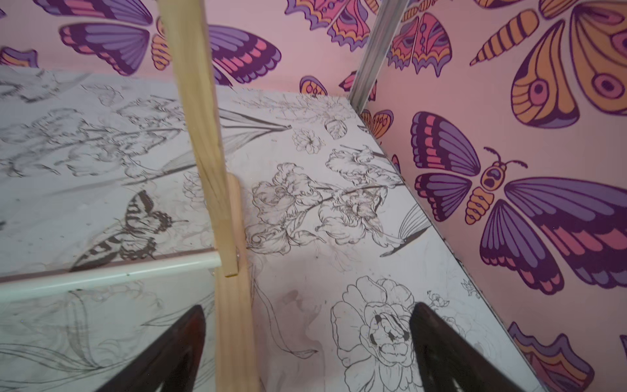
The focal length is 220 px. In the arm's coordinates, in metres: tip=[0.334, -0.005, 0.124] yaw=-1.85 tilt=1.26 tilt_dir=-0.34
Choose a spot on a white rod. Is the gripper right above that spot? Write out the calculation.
White rod: pixel (205, 259)
Spot straight below the gripper: (281, 369)
Offset right in the picture ≈ -0.075 m
Offset up in the picture ≈ 0.067 m
Picture right, in the arm's axes = (cos(yaw), sin(yaw)) = (cos(-1.85), sin(-1.85)) = (-0.276, -0.961)
Picture up, in the arm's axes = (-sin(yaw), cos(yaw)) = (0.961, -0.276)
Move = offset right * picture right + offset up * picture up = -0.075 * (-0.276, -0.961) + 0.067 * (0.961, -0.276) = (0.085, 0.054) m
New position = tip + move = (0.334, -0.005) + (0.085, 0.054) = (0.419, 0.049) m
Length of the move = sqrt(0.085^2 + 0.054^2) = 0.101 m
Lined up (within 0.02 m)? 0.101 >= 0.02, so no
